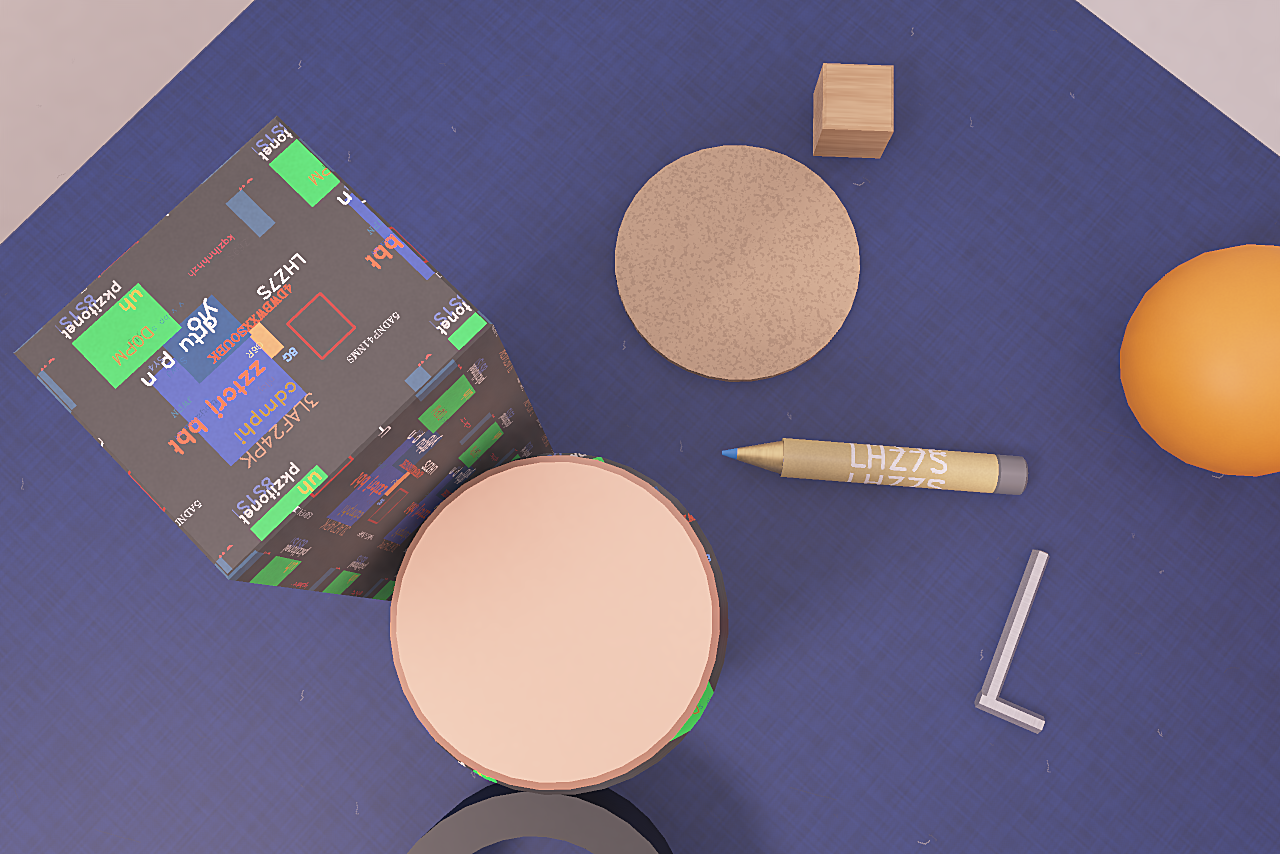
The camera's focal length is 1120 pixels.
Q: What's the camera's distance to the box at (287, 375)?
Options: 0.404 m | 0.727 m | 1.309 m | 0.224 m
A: 0.224 m
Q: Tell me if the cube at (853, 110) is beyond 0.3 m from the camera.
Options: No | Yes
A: Yes
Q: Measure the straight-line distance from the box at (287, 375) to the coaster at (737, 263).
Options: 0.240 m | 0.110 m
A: 0.240 m
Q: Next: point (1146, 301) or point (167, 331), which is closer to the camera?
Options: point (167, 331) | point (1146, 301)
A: point (167, 331)
